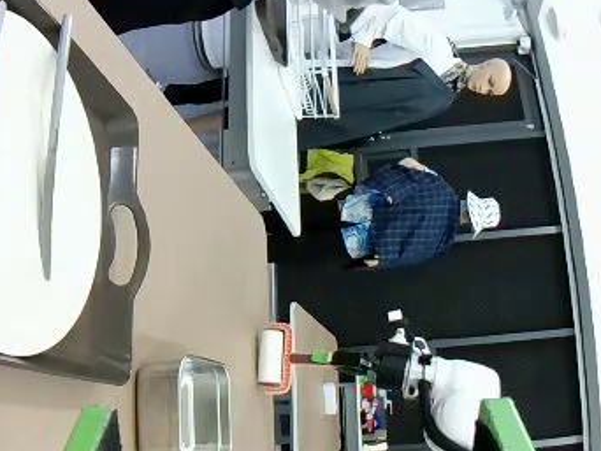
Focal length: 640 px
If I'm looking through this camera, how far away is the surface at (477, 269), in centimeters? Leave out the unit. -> 411.9
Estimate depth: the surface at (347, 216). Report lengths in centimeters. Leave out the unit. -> 346.6
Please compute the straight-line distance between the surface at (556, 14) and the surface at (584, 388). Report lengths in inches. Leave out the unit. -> 100.1
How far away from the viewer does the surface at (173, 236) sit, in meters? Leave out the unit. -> 0.812
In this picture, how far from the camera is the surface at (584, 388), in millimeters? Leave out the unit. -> 3675
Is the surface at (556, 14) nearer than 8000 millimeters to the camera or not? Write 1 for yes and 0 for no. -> 1
